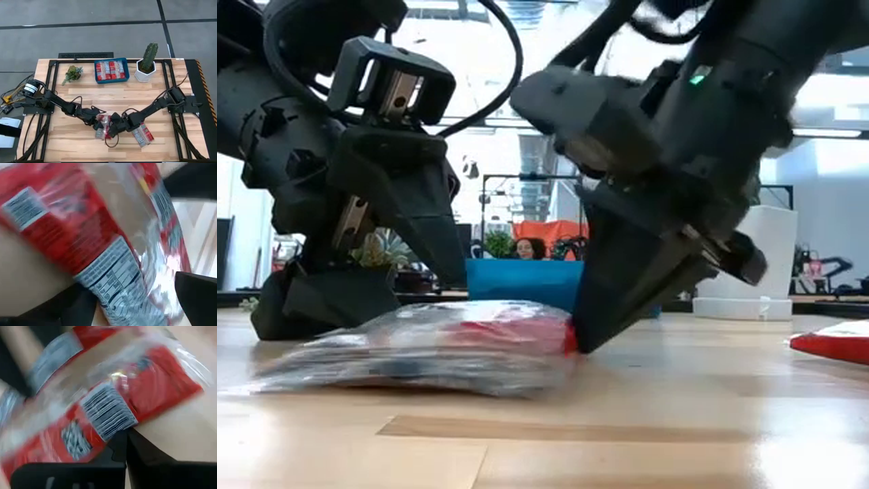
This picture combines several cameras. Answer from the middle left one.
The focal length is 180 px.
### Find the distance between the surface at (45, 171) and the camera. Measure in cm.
approx. 7.8 centimeters

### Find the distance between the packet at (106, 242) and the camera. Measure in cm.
approx. 9.1 centimeters

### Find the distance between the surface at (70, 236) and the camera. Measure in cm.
approx. 8.3 centimeters

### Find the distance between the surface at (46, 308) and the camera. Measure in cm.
approx. 6.8 centimeters

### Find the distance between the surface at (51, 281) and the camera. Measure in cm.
approx. 8.9 centimeters

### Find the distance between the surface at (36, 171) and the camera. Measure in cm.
approx. 7.6 centimeters

